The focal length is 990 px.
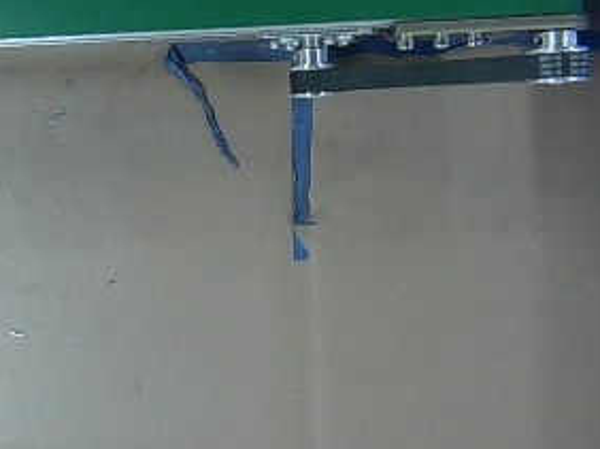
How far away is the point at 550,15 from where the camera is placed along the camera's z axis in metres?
0.405

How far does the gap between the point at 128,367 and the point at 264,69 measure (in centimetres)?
15.9

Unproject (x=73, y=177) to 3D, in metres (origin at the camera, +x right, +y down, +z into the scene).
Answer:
(-0.110, -0.023, 0.473)

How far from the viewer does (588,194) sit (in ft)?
1.603

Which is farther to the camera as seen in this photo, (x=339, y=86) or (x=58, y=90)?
(x=58, y=90)

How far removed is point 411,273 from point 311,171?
0.070m

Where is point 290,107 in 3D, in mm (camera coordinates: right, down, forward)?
(-5, -56, 476)

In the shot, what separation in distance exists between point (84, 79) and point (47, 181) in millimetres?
52

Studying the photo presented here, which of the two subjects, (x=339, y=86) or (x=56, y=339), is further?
(x=56, y=339)

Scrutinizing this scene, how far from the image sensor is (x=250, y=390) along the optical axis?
488 millimetres

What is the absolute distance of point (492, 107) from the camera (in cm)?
48.2

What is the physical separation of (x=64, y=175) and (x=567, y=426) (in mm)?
274

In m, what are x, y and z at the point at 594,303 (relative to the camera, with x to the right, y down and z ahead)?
(0.143, 0.038, 0.494)

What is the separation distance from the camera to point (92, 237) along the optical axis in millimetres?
476

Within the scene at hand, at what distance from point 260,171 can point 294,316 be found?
0.238 ft

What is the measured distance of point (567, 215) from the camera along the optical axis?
48.9cm

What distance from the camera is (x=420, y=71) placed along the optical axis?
1.370 ft

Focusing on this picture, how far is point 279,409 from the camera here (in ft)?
1.606

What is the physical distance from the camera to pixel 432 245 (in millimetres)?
486

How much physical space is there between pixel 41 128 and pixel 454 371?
233 mm
